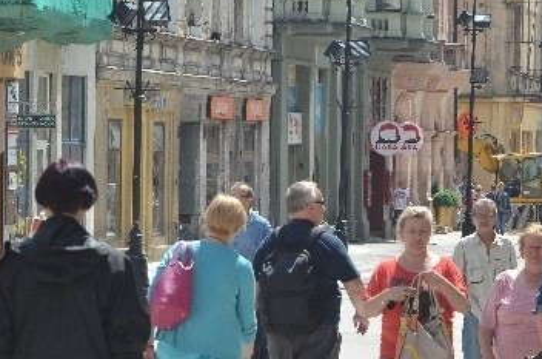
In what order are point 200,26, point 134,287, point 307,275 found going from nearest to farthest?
point 134,287
point 307,275
point 200,26

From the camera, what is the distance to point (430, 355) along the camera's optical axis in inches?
605

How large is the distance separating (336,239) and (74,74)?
34319mm

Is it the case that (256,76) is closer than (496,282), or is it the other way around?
(496,282)

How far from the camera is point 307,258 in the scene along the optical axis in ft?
50.7

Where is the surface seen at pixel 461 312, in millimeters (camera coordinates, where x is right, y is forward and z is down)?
(1044, 15984, 727)

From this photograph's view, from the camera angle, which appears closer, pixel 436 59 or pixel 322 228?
pixel 322 228

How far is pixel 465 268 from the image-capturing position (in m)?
20.8

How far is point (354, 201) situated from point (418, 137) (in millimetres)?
5593

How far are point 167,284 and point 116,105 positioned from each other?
3787cm

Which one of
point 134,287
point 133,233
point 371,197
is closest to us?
point 134,287

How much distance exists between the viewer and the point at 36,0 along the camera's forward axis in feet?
142

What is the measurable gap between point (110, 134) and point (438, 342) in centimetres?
3679

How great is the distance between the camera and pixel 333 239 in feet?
50.8

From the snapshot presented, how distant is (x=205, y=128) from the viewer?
5839cm

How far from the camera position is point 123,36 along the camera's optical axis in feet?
171

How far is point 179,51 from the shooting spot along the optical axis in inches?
2191

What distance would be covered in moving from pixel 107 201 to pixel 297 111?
16476 mm

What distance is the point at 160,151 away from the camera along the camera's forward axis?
5493 cm

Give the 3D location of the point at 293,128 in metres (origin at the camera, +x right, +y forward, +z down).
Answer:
(0.50, 65.74, -1.14)

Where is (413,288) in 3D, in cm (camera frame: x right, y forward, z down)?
(76, 1556, 58)

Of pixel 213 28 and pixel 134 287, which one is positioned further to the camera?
pixel 213 28

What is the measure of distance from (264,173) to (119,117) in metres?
11.2
